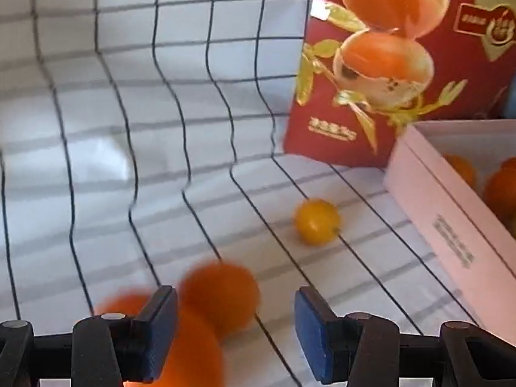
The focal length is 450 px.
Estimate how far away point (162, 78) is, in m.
0.355
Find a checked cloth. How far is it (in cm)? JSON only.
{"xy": [24, 123], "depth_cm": 27.8}
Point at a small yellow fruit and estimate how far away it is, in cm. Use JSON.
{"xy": [317, 222], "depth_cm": 31.5}
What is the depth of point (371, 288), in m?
0.303
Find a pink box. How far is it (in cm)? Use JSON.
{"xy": [472, 249], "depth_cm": 29.0}
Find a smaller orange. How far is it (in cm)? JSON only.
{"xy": [224, 296], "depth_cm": 24.0}
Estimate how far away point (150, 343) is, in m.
0.103
